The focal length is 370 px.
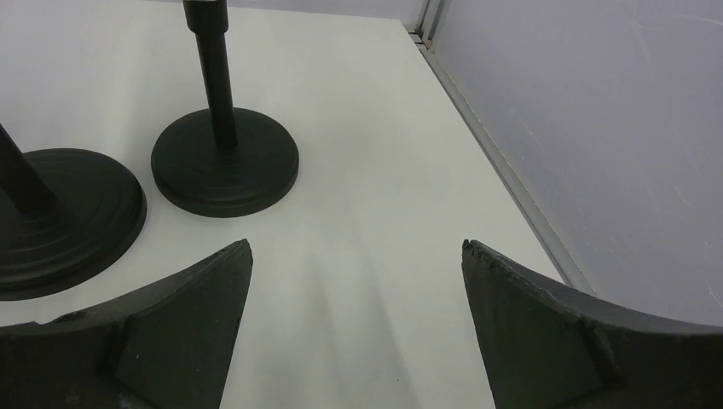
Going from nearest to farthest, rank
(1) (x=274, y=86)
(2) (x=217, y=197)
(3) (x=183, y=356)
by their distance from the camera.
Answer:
1. (3) (x=183, y=356)
2. (2) (x=217, y=197)
3. (1) (x=274, y=86)

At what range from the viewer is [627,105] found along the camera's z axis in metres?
0.30

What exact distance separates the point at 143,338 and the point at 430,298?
0.681ft

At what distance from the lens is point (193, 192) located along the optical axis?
0.26m

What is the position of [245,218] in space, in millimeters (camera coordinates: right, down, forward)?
(-84, 9, 271)

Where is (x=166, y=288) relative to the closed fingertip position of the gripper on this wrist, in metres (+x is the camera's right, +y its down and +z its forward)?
(-0.048, 0.004, -0.056)

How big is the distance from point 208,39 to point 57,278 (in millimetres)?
164

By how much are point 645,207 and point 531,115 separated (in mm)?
151

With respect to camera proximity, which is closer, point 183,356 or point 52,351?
point 52,351

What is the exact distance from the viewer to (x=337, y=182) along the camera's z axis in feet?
1.02

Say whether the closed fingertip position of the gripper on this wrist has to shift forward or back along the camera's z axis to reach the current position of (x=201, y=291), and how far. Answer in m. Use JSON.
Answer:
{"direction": "back", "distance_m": 0.048}

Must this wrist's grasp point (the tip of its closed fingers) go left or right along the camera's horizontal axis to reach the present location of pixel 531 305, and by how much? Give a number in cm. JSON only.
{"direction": "right", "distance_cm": 4.3}

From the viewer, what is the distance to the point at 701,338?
4.5 cm

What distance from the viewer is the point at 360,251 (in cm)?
27.0

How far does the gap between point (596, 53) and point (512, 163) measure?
142 mm

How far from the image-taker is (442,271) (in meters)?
0.27

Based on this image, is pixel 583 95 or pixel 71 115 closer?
pixel 71 115

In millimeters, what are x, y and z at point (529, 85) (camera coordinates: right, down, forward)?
(184, -130, 396)

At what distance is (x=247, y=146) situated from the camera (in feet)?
0.96

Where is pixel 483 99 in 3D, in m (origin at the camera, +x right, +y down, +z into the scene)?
(0.159, -0.136, 0.469)

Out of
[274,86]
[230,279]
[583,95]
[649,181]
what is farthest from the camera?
[274,86]

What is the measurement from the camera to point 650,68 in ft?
0.92

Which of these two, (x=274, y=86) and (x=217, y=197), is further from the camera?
(x=274, y=86)

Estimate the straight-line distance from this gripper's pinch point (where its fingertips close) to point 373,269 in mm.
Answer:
118

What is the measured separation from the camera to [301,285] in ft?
0.81

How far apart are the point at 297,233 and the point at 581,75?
0.965 ft

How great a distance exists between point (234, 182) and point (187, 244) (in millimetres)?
54
